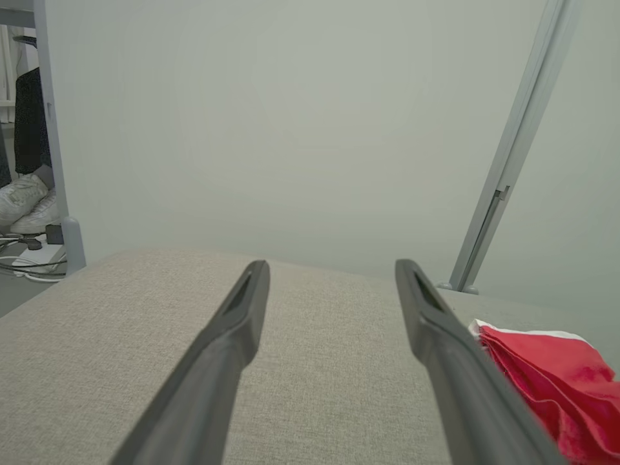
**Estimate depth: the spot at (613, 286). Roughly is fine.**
The camera is 29 inches from the spot at (613, 286).

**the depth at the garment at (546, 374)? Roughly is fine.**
Depth: 9 inches.

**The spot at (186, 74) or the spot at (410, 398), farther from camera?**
The spot at (186, 74) is the more distant one.

